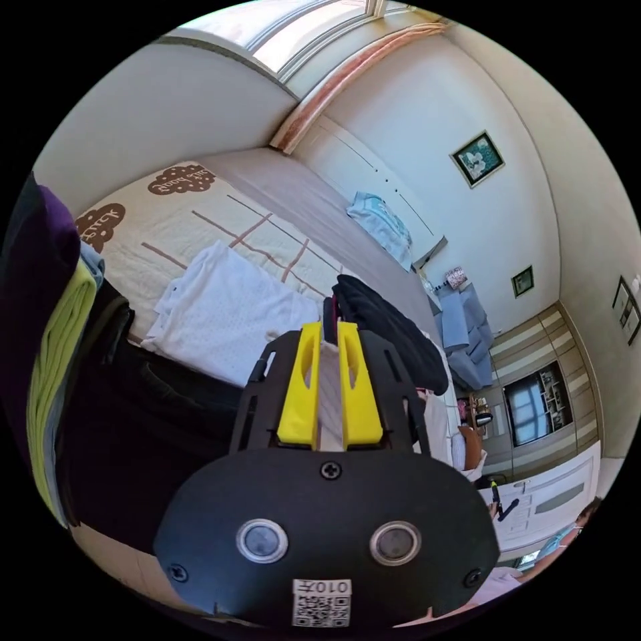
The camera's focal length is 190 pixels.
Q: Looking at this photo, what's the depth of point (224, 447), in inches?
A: 8.7 in.
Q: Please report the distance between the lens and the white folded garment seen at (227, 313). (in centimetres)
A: 31.3 cm.
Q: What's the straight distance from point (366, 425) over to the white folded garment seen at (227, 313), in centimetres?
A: 31.7 cm.
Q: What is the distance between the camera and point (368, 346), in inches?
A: 4.0 in.
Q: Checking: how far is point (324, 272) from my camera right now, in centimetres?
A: 77.7 cm.
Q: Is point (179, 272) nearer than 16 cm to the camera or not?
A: Nope.
